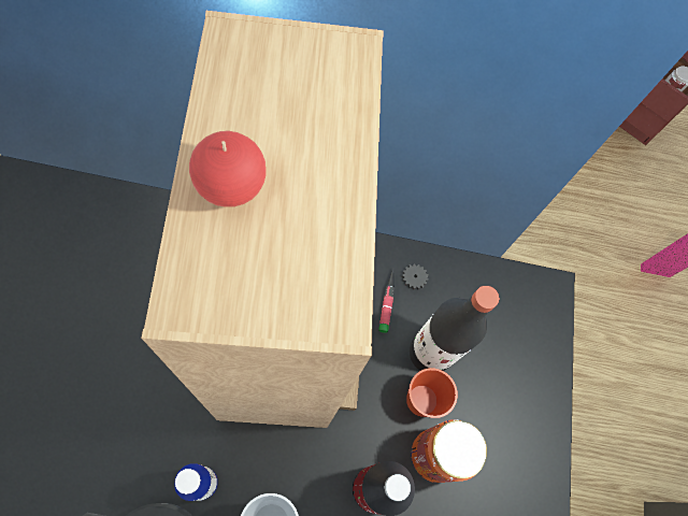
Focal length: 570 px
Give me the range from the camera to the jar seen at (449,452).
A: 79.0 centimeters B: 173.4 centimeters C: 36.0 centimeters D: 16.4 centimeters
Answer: A
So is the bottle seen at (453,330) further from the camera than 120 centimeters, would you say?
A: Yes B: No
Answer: B
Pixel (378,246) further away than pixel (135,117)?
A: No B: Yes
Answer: A
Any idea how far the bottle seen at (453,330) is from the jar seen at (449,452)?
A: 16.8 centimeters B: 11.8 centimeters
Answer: A
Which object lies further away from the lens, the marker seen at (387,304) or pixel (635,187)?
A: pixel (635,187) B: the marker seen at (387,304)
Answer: A
